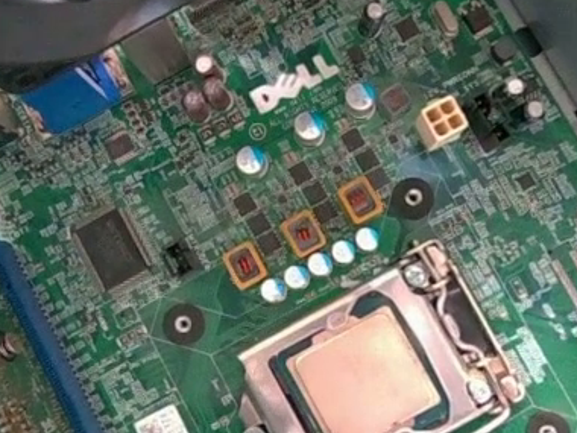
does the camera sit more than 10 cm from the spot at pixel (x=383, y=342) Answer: yes
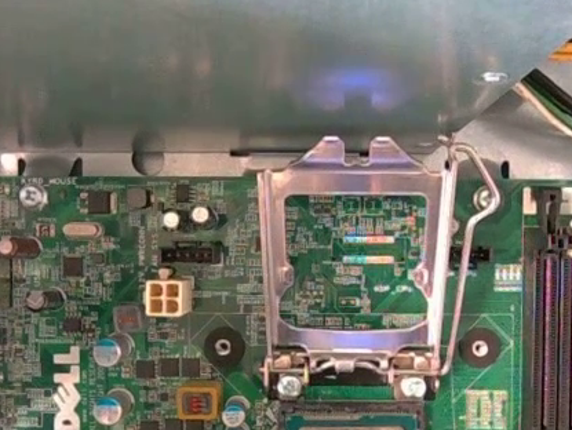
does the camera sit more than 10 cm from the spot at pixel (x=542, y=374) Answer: yes
